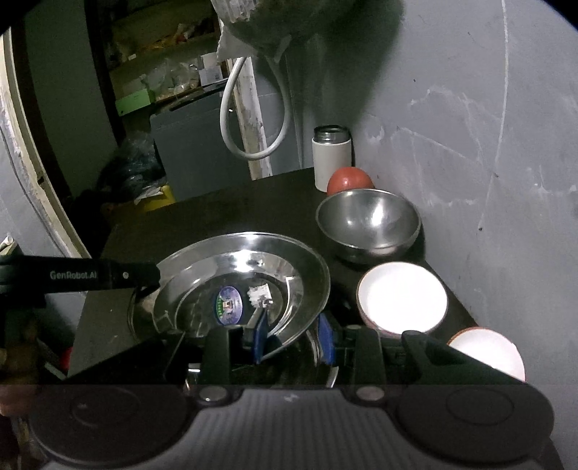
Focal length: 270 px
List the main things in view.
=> Metal bowls, white bowls, canister, red round object, hose, black gripper
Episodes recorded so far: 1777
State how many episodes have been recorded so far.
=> 1777 episodes
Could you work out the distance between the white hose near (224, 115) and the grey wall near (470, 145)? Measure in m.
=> 0.506
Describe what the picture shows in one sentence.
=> A black gripper reaches over a dark table holding shiny metal bowls, white bowls, a white canister with a dark lid and a round red object, next to a grey wall.
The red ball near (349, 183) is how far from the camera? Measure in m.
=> 0.368
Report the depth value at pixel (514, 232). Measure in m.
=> 0.168
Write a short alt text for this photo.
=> Metal and white bowls on a dark table in front of a black robotic gripper.
